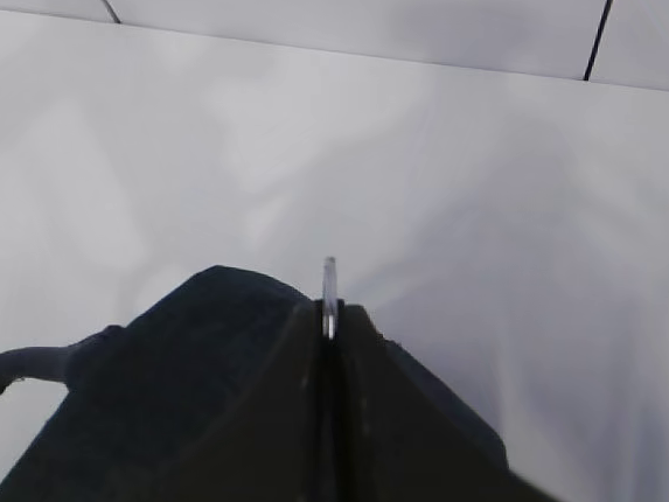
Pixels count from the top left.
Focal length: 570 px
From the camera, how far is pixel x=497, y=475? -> The depth is 6.5cm.
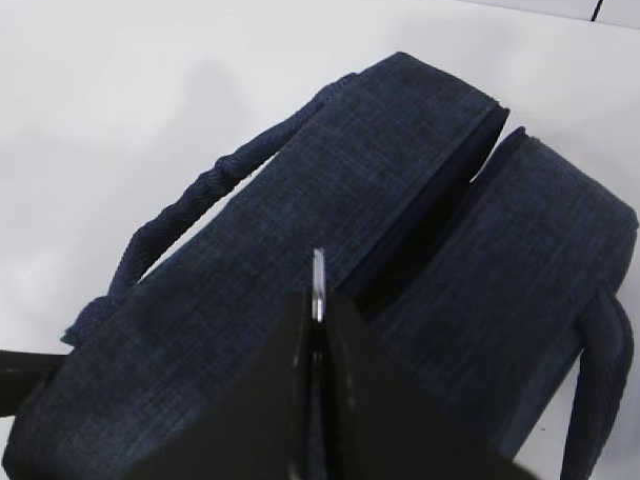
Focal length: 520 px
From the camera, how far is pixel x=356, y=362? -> The depth is 8.7cm.
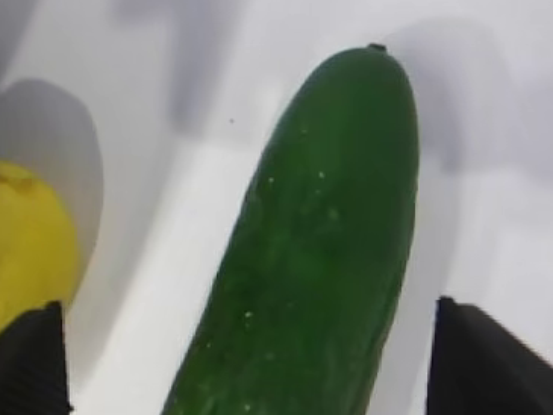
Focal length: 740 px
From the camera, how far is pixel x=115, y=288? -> The depth is 19.1cm.
